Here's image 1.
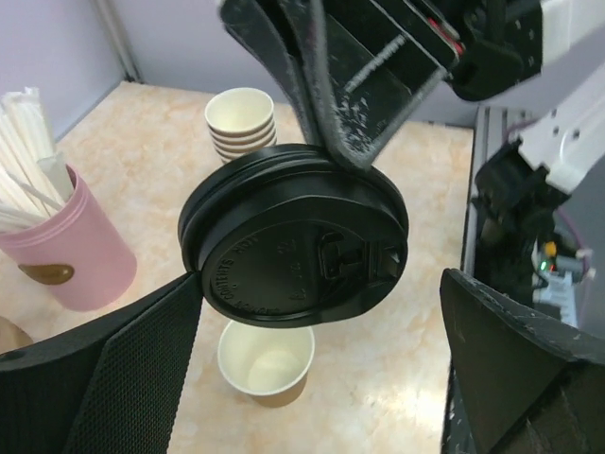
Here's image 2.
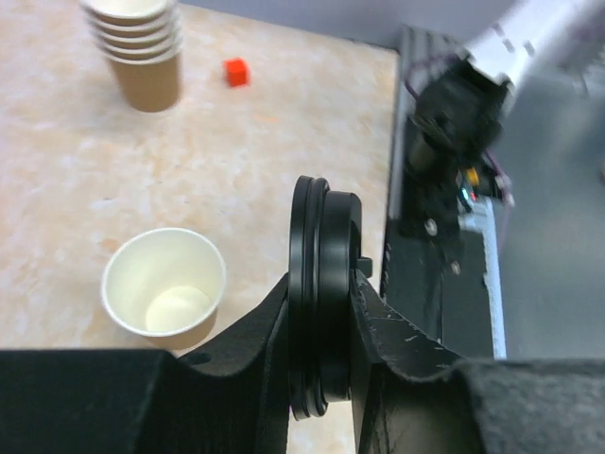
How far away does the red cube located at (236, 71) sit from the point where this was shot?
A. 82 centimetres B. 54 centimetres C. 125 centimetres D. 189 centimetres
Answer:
B
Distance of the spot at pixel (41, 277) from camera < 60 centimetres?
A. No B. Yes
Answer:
B
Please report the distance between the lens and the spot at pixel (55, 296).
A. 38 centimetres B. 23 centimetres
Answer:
A
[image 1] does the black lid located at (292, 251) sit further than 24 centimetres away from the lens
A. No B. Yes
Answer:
A
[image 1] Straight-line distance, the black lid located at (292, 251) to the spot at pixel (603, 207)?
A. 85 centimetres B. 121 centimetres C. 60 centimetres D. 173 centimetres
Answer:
C
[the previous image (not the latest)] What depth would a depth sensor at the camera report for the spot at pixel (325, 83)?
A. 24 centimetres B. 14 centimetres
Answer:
B
